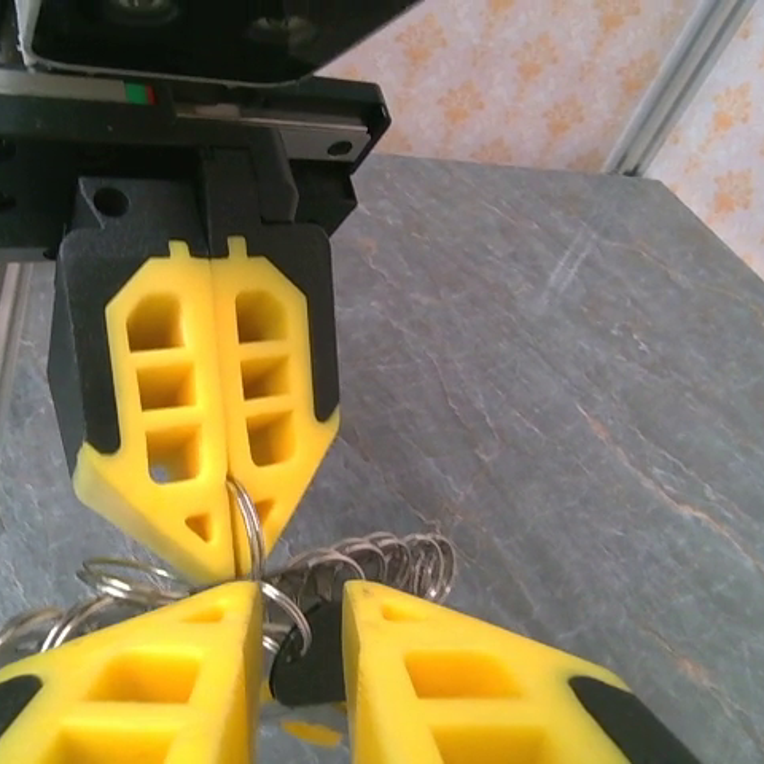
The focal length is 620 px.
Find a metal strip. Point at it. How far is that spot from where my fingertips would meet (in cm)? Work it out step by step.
Where the fingertips would meet: pixel (306, 610), depth ≈ 9.3 cm
Metal strip: pixel (659, 96), depth ≈ 75.3 cm
Ahead = object depth − fingertip depth = 75.3 − 9.3 = 66.0 cm
Right of the fingertips ≈ 43.4 cm
Down from the fingertips ≈ -37.8 cm
Distance = √(ahead² + right² + down²) = √(66.0² + 43.4² + (-37.8)²) = 87.6 cm
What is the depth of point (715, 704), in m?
0.319
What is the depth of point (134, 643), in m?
0.071
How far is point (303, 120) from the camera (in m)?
0.138
